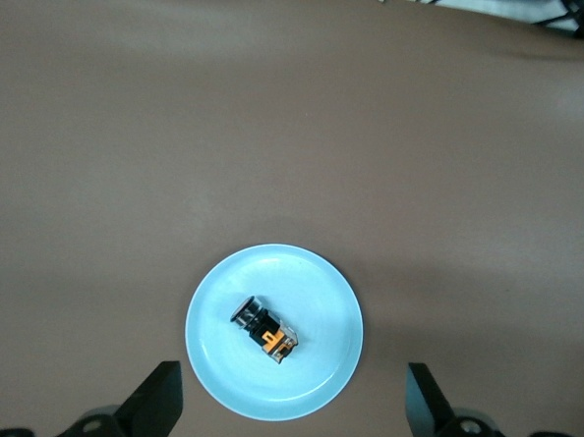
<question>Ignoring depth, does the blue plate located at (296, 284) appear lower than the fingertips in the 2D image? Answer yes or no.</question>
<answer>no</answer>
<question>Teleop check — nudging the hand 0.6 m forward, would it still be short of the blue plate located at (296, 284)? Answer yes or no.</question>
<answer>no</answer>
